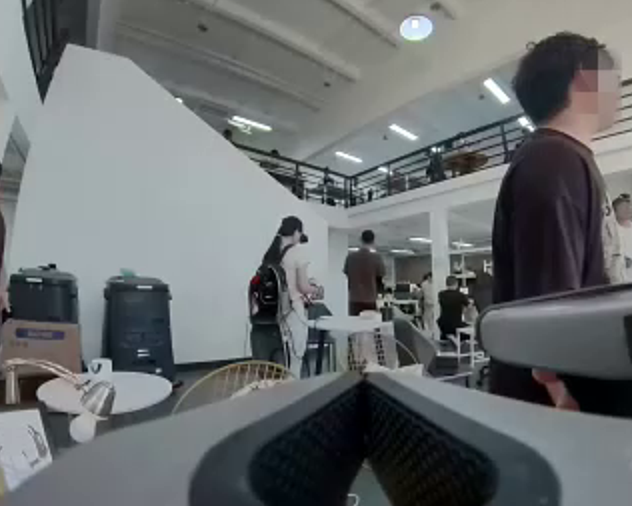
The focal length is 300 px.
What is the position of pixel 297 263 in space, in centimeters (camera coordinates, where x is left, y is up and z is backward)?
(13.5, -7.2, -214.0)

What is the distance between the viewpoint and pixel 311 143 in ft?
25.951

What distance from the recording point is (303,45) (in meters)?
5.415

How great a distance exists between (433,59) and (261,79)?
12.801ft

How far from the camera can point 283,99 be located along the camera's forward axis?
7.344 meters

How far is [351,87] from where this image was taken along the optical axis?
6610mm

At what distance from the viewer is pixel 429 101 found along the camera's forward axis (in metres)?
5.364

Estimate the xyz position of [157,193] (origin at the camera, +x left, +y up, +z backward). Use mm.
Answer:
(1825, 650, -3265)

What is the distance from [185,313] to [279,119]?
6595 mm

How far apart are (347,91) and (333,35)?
158.2cm

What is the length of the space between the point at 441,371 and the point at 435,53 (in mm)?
5778

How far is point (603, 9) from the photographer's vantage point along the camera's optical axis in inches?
94.60

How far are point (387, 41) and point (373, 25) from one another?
0.630 m

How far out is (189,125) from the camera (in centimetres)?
353.1

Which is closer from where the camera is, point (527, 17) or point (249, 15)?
point (527, 17)

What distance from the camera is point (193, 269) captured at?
348.8 centimetres

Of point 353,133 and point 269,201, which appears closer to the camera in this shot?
point 269,201

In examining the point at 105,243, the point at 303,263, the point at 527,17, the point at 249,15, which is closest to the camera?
the point at 303,263

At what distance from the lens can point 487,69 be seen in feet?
13.520

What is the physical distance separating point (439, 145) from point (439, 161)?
0.328 metres

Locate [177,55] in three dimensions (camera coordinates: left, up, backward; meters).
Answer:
(3.239, 4.304, -5.723)

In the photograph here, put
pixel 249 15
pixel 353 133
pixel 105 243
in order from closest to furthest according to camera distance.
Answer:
pixel 105 243 → pixel 249 15 → pixel 353 133

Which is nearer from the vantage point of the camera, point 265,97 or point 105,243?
point 105,243
